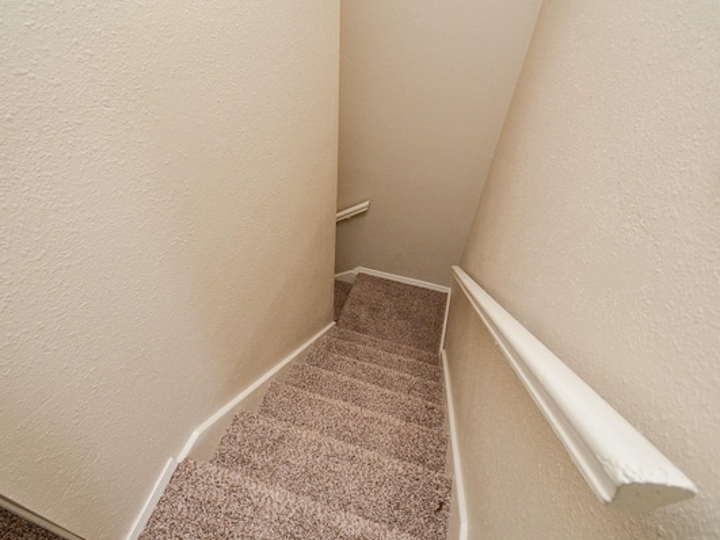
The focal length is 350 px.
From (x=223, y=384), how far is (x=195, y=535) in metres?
0.44

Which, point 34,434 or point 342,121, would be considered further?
point 342,121

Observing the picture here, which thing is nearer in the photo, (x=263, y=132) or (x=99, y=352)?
(x=99, y=352)

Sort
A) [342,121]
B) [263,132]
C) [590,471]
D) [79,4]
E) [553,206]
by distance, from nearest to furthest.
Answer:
[590,471], [79,4], [553,206], [263,132], [342,121]

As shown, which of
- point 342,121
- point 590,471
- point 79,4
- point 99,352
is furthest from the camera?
point 342,121

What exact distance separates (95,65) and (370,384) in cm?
178

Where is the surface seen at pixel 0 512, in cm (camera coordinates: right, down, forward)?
(-84, 57, 78)

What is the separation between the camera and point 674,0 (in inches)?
22.5

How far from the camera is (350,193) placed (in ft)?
10.4

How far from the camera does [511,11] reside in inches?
84.3

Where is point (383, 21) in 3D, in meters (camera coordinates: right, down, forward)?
(0.15, -1.65, 2.34)

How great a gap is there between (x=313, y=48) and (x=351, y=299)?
224 cm

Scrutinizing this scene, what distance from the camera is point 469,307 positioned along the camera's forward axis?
1.76 metres

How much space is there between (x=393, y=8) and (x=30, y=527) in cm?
291

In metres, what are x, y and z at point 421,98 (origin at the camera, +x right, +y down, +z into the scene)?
(0.44, -1.25, 2.58)

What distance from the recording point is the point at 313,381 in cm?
192

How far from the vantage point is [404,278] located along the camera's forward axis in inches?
140

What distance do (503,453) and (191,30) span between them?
4.07 ft

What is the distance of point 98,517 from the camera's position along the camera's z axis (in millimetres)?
787

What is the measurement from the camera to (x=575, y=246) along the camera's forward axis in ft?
2.46

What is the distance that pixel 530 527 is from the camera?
0.69 m

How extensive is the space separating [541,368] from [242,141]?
0.97 metres

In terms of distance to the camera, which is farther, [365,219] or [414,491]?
[365,219]
